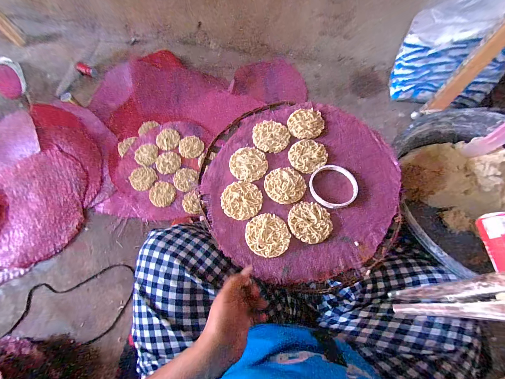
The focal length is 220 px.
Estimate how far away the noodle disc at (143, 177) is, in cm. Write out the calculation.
Edge pixels: (128, 178), (157, 178)
True size ≈ 8.9 cm
Size in the image = 157 - 128 = 29 px
Distance from the camera = focal length × true size / size in the image = 220 × 8.9 / 29 = 67.5 cm
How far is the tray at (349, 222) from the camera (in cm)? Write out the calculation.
Edge pixels: (198, 189), (399, 189)
True size ≈ 39.5 cm
Size in the image = 399 - 198 = 201 px
Distance from the camera = focal length × true size / size in the image = 220 × 39.5 / 201 = 43.2 cm
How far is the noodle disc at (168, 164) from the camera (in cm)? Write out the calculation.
Edge pixels: (155, 163), (181, 163)
True size ≈ 8.3 cm
Size in the image = 181 - 155 = 26 px
Distance from the camera = focal length × true size / size in the image = 220 × 8.3 / 26 = 70.2 cm
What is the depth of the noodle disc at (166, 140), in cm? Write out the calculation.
Edge pixels: (155, 139), (180, 139)
True size ≈ 8.1 cm
Size in the image = 180 - 155 = 25 px
Distance from the camera = focal length × true size / size in the image = 220 × 8.1 / 25 = 71.3 cm
